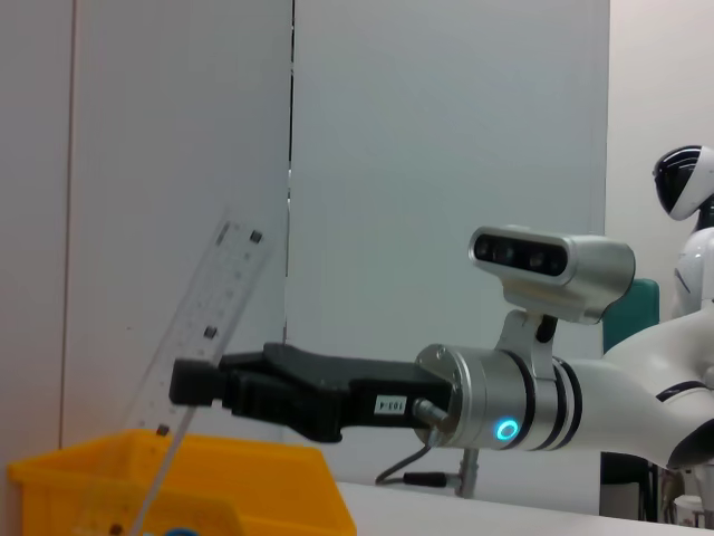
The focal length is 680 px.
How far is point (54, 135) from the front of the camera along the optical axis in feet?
1.71

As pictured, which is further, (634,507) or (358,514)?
(634,507)

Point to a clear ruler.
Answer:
(212, 325)

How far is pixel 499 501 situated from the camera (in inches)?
31.53

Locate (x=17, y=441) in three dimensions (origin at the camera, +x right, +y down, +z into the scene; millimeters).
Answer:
(-238, 122, 491)

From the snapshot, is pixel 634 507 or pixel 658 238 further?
pixel 658 238

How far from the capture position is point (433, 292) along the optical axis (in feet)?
2.76

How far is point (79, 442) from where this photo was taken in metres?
0.55

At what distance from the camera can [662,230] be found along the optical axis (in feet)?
7.77

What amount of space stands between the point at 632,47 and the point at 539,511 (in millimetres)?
2125

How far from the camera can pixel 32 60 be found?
19.72 inches

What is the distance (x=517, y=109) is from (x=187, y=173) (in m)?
0.40

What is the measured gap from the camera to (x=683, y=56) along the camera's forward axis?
236.4 cm

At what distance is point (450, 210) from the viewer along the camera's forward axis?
837 millimetres

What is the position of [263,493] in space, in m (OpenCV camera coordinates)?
(-0.068, 0.176, 0.541)

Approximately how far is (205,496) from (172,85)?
40.9 cm

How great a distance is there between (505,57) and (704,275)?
3.972 ft

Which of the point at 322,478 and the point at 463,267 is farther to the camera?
the point at 463,267
